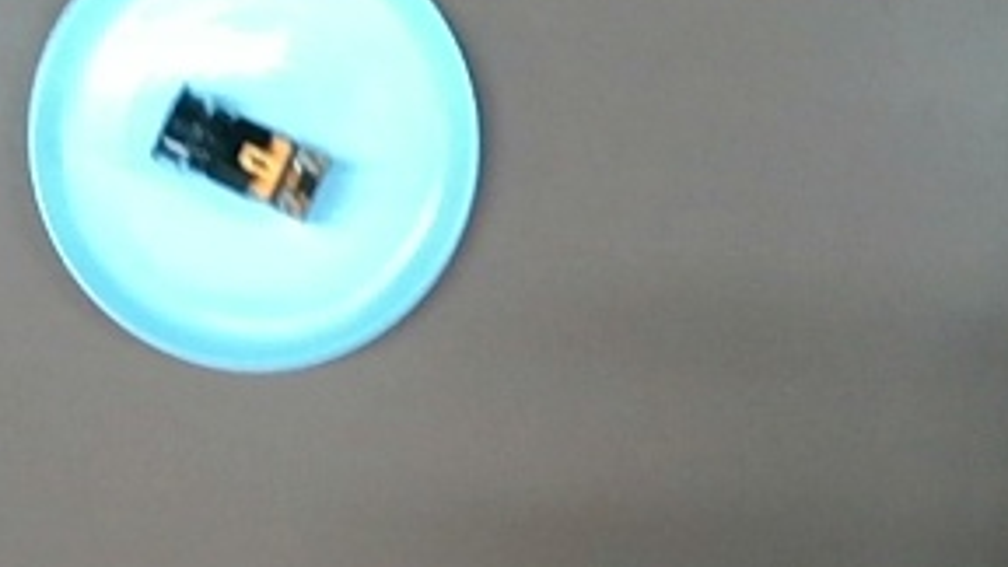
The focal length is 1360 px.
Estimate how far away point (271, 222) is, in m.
0.574
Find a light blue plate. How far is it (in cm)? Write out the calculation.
Position in the image: (271, 12)
Endpoints: (29, 140), (477, 140)
Size in pixels = 477 - 29 = 448 px
Physical size ≈ 18.5 cm
Distance from the camera = focal length · physical size / size in pixels = 1360 · 18.5 / 448 = 56.2 cm
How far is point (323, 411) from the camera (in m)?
0.595
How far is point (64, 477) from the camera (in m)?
0.606
